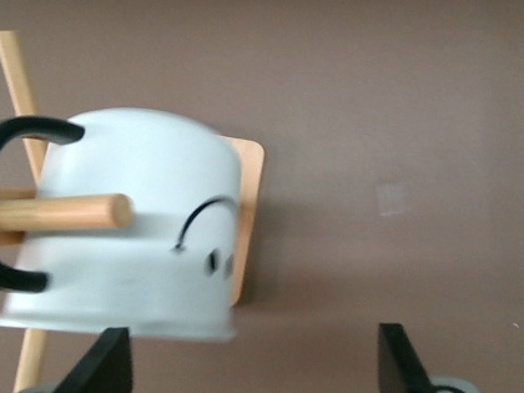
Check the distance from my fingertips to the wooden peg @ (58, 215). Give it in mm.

Distance from the fingertips to the wooden peg @ (58, 215): 77 mm.

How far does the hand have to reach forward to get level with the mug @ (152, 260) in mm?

The gripper's remaining advance to be level with the mug @ (152, 260) is 8 mm.

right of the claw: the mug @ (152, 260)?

No

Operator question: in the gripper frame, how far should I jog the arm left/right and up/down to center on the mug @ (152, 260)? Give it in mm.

To line the gripper up with the mug @ (152, 260) in its own frame, it should move 37 mm to the left and 26 mm up.

